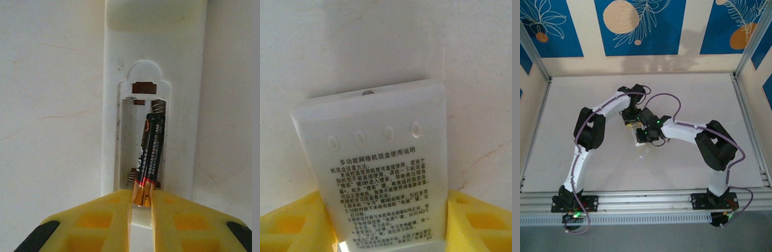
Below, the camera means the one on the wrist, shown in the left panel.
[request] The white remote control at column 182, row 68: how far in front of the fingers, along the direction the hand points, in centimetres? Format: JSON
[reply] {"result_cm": 2.3}
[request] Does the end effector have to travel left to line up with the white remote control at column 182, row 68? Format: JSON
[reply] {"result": false}
